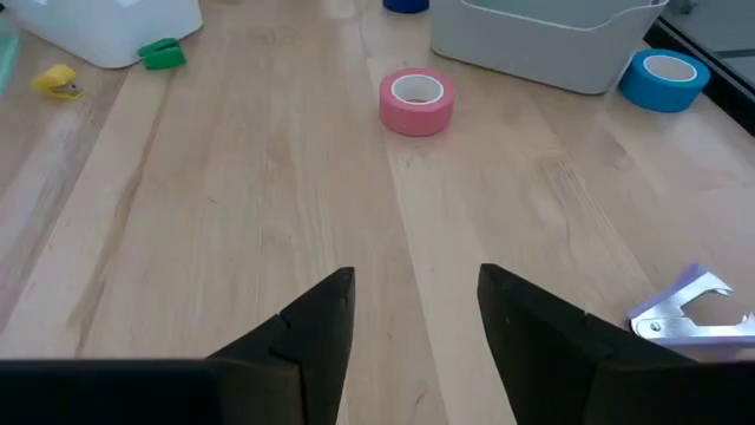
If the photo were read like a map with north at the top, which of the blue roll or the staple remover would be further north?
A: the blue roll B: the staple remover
A
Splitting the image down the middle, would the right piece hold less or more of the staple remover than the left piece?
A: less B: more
B
